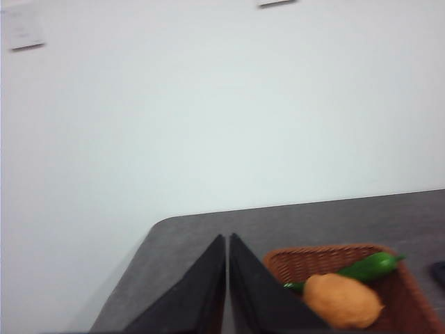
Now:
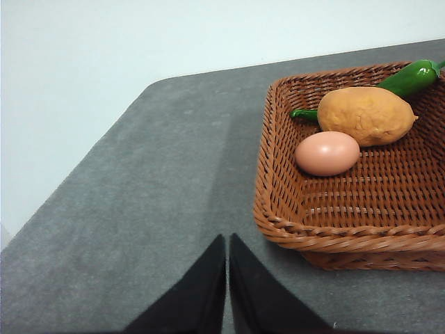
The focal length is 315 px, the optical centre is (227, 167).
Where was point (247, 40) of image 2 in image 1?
[241, 189]
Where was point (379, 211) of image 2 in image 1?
out of view
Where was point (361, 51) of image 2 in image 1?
[336, 202]
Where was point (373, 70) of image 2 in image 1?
[346, 250]
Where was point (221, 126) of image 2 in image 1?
hidden
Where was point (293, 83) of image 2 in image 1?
[282, 255]
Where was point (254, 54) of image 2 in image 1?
[246, 200]
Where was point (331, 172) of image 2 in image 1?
out of view
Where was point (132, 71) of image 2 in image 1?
[139, 211]
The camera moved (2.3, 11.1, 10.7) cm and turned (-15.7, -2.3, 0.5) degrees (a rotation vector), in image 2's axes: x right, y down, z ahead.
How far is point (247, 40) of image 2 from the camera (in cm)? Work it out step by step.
Match in image 1: (241, 189)
Lens distortion: small
With the camera's turn undone = (241, 189) rotated by (15.7, 2.3, -0.5) degrees = (254, 101)
Shift in y = 101 - 40 = 61 px
Pixels from centre = 101 - 167 = -66 px
Depth = (focal length * move down - pixels from centre * move ahead) / shift = (315 * 11.1 - (-66) * 10.7) / 61 = (3496.5 - (-706.2)) / 61 = 4202.7 / 61 = 68.9 cm
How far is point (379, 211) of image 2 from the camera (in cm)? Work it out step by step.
Match in image 1: out of view, so can't triangulate
Depth: about 26.5 cm
